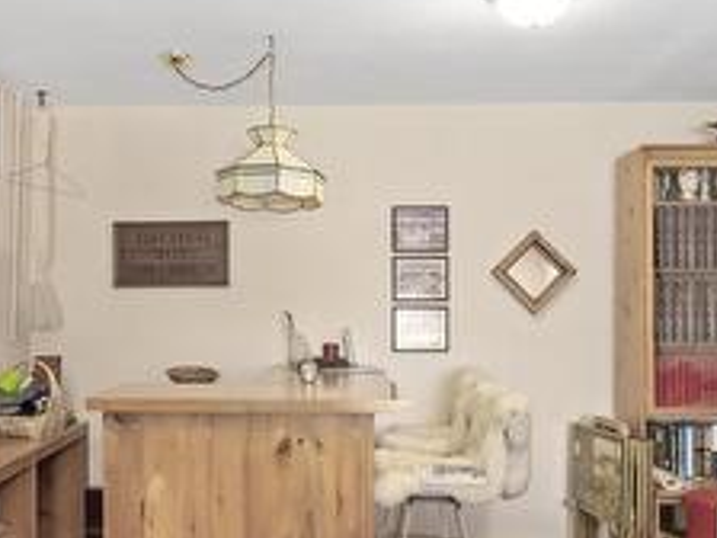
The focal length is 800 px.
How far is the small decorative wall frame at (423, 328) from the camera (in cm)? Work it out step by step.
Endpoints: (391, 328), (449, 328)
Real size ≈ 29.9 cm
Size in pixels = 449 - 391 = 58 px
Depth = focal length · real size / size in pixels = 800 · 29.9 / 58 = 412.4 cm
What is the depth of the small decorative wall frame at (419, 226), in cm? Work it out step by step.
Endpoints: (390, 229), (449, 229)
Real size ≈ 30.3 cm
Size in pixels = 449 - 390 = 59 px
Depth = focal length · real size / size in pixels = 800 · 30.3 / 59 = 410.8 cm
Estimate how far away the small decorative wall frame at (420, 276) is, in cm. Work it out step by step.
Endpoints: (391, 279), (448, 279)
Real size ≈ 29.1 cm
Size in pixels = 448 - 391 = 57 px
Depth = focal length · real size / size in pixels = 800 · 29.1 / 57 = 408.4 cm
